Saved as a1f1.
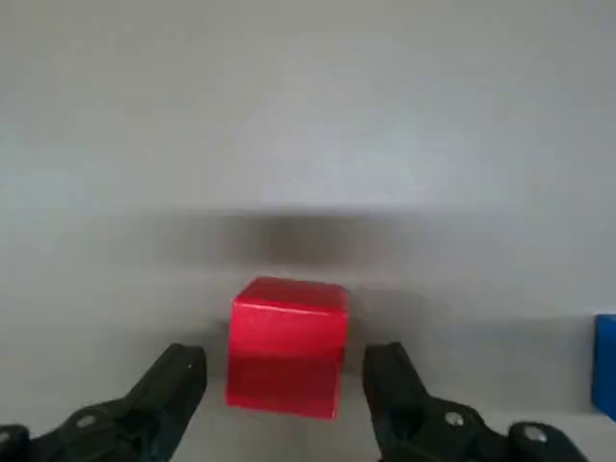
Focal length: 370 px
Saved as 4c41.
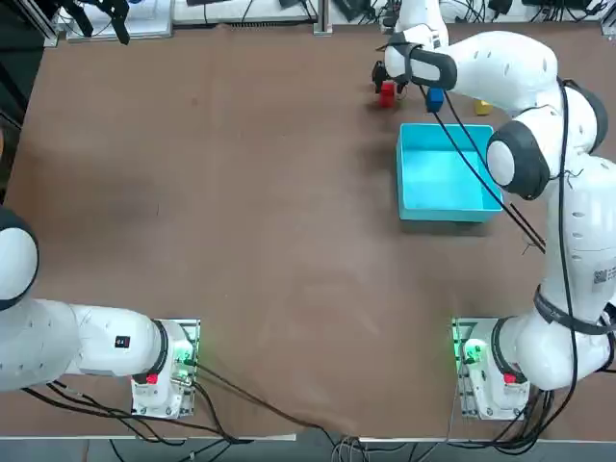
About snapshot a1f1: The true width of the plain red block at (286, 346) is 1.9 inches.
